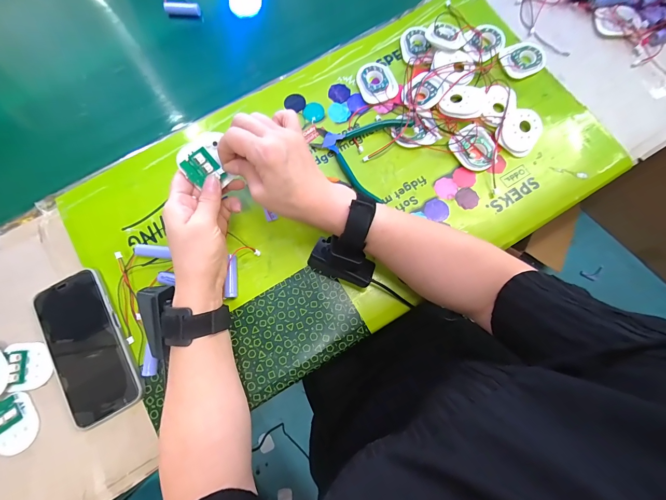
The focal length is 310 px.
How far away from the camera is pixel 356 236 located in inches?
11.68

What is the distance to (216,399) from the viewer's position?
0.282 metres

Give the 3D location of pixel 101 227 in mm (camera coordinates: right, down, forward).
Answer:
(-284, -28, 375)

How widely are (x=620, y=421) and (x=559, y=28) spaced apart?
506mm

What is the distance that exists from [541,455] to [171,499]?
0.977ft

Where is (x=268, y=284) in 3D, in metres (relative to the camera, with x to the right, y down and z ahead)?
(-0.076, 0.041, 0.359)

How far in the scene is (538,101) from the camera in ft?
1.328

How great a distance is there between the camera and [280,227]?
373mm

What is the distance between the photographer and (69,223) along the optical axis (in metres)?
0.373

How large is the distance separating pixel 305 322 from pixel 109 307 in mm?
223

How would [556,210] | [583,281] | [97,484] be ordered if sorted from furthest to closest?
1. [583,281]
2. [556,210]
3. [97,484]

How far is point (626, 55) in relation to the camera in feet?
1.364

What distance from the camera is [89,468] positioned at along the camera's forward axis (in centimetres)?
32.0

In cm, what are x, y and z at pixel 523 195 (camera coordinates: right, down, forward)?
(23.1, -6.6, 37.1)

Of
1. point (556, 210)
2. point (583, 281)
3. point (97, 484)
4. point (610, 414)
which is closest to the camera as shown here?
point (610, 414)

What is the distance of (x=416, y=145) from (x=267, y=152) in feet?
0.685

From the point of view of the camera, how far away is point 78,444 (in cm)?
32.4

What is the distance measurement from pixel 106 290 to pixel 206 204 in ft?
0.587

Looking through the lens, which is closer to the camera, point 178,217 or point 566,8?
point 178,217

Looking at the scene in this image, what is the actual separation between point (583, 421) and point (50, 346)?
0.484 meters

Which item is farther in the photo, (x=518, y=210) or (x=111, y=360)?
(x=518, y=210)

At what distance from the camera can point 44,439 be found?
1.070 ft

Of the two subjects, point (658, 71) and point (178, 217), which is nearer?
point (178, 217)
